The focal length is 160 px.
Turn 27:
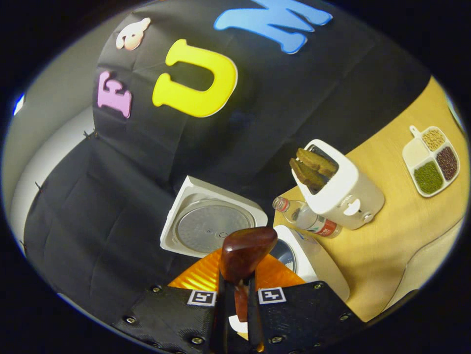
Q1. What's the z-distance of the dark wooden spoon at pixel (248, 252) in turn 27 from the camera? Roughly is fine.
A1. about 7 cm

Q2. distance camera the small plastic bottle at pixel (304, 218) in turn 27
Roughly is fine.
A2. about 28 cm

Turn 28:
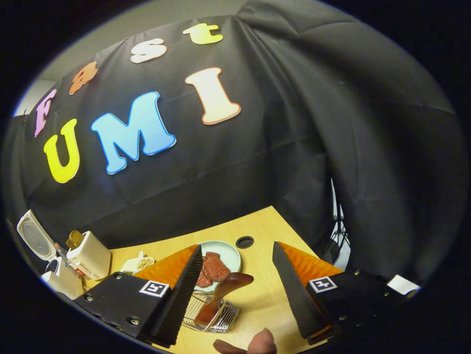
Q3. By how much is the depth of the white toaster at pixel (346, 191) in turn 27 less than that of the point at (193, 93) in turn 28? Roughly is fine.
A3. 33 cm

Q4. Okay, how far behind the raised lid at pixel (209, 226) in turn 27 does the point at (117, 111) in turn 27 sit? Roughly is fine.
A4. about 23 cm

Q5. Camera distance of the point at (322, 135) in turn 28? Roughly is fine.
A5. about 45 cm

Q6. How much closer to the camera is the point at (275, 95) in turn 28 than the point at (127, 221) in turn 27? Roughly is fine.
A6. 13 cm

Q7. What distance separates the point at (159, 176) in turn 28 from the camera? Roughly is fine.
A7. about 58 cm

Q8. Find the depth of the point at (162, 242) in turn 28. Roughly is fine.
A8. about 50 cm

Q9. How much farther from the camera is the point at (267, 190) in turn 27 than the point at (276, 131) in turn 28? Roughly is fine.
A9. 10 cm

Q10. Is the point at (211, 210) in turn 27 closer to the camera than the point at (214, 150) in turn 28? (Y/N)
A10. Y

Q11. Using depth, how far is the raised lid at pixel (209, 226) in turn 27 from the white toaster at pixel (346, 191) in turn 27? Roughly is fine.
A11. about 28 cm

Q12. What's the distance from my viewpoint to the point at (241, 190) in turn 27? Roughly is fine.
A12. about 72 cm

